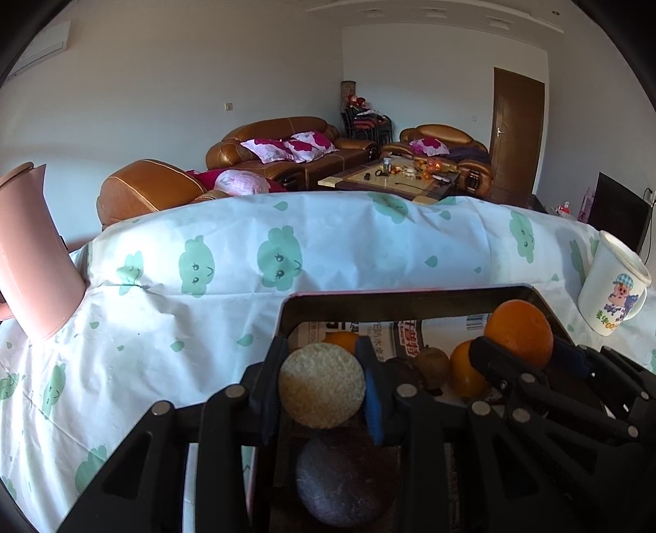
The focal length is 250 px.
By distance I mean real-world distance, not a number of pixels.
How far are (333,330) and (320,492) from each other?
0.12 meters

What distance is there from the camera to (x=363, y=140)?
324.3cm

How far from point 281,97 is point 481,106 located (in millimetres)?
3041

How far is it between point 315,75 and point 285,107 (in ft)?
3.08

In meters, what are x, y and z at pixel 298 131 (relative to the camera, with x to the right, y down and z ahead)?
(-0.271, -1.839, 2.697)

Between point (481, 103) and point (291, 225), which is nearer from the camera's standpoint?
point (291, 225)

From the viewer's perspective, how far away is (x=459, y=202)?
0.25m

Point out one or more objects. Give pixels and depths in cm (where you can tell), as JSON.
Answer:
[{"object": "kiwi", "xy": [430, 363], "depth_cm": 13.7}, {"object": "pink jug", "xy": [28, 262]}, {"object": "dark round fruit", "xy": [343, 480], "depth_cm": 7.0}, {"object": "dark tray", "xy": [411, 297], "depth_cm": 16.2}, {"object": "round cut fruit", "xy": [322, 386], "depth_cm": 8.8}]

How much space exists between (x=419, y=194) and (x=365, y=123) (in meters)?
2.67

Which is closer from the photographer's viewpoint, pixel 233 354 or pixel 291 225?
pixel 233 354

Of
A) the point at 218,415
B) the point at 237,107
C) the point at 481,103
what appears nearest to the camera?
the point at 218,415

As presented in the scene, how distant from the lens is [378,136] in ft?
10.98

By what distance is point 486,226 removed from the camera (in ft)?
0.75

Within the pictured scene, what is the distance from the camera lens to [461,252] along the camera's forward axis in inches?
8.81

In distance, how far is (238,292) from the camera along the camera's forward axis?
228 mm

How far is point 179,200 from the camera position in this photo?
35.75 inches

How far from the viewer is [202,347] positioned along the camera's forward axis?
0.586 ft

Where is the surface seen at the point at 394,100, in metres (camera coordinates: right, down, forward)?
(1.230, -2.991, 3.254)
